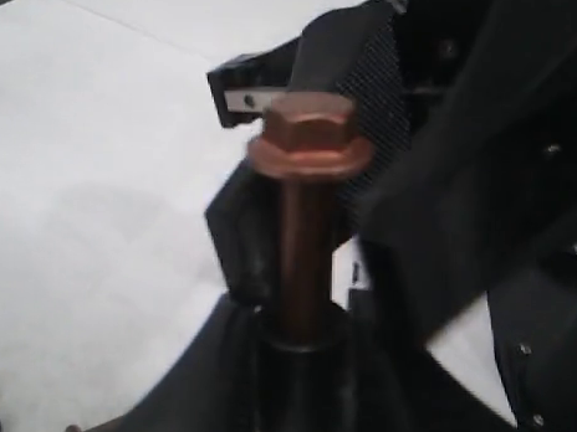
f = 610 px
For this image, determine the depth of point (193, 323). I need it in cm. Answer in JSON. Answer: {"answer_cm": 41.9}
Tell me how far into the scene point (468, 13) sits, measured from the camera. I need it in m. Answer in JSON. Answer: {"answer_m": 0.153}
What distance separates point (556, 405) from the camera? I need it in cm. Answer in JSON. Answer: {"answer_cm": 45.5}
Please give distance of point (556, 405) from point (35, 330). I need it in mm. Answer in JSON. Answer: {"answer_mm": 357}
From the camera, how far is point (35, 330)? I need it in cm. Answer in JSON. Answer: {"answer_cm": 37.5}
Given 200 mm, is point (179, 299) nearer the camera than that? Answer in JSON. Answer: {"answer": false}
